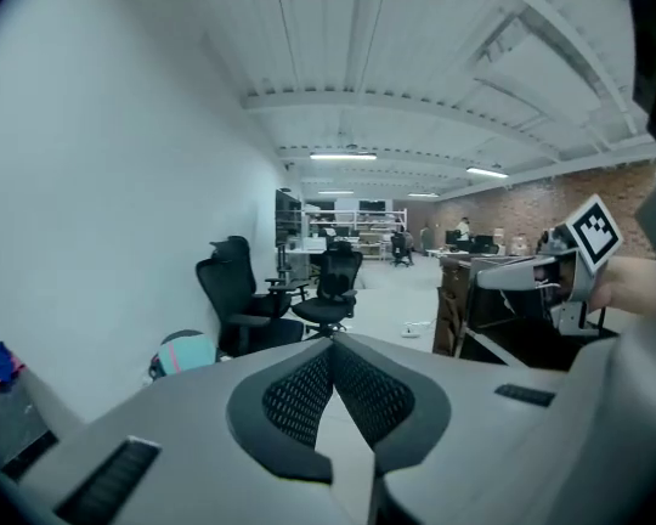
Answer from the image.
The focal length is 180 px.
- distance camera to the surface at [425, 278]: 3.97 meters.
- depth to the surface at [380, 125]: 2.44 meters.
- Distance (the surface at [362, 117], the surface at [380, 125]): 0.39 meters.
